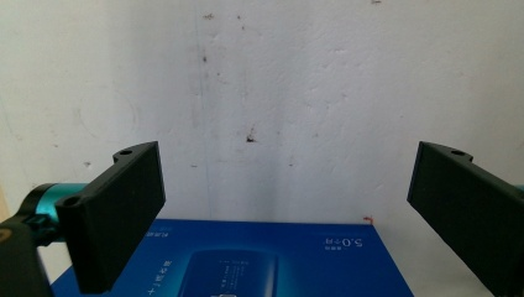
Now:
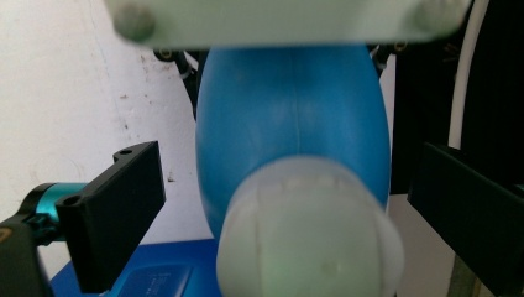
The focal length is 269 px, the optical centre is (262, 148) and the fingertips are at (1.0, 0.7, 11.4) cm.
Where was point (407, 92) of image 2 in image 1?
out of view
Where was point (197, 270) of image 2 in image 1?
[283, 261]
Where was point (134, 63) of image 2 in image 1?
out of view
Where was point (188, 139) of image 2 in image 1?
[284, 85]
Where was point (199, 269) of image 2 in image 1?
[286, 260]
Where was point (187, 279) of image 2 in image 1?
[274, 270]
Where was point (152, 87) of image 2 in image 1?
[250, 5]
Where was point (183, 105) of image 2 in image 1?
[286, 37]
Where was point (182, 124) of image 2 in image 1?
[280, 63]
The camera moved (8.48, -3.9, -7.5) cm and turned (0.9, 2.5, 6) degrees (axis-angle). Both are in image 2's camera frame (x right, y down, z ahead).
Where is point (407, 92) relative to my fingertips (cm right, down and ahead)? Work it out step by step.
Match in image 1: out of view, so can't triangulate
Estimated depth ≈ 31.4 cm
Right of the camera ≈ 17.1 cm
Down from the camera ≈ -6.6 cm
From the fingertips = (right, down, depth) − fingertips = (17.1, -6.6, 31.4) − (1.0, 0.7, 11.4) = (16.1, -7.3, 20.0) cm
Is that point where the fingertips would close? no
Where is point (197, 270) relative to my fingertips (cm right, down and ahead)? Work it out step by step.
Match in image 1: (283, 261)
Lens distortion: small
Corrected for the turn = (283, 261) rotated by (-0.9, -2.5, -6) degrees = (283, 263)
Disparity in x = 283 − 197 = 86 px
Pixels from centre = 283 − 262 = 21 px
Depth = (focal length × move right − pixels from centre × move ahead) ÷ disparity = (269 × 8.48 − 21 × (-7.5)) ÷ 86 = (2281.12 − (-157.5)) ÷ 86 = 2438.62 ÷ 86 = 28.4 cm
Right of the camera = (x − centre x) × depth ÷ focal length = (197 − 262) × 28.4 ÷ 269 = -6.9 cm
Down from the camera = (y − centre y) × depth ÷ focal length = (270 − 148) × 28.4 ÷ 269 = 12.9 cm
From the fingertips = (right, down, depth) − fingertips = (-6.9, 12.9, 28.4) − (1.0, 0.7, 11.4) = (-7.9, 12.2, 17.0) cm
Is that point where the fingertips would close? no
